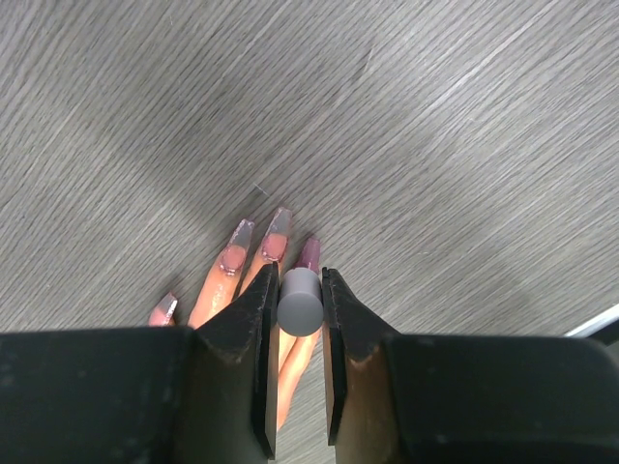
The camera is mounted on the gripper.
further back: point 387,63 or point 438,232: Point 438,232
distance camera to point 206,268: 190 millimeters
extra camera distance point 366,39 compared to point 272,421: 51 millimeters
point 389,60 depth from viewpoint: 149 millimeters
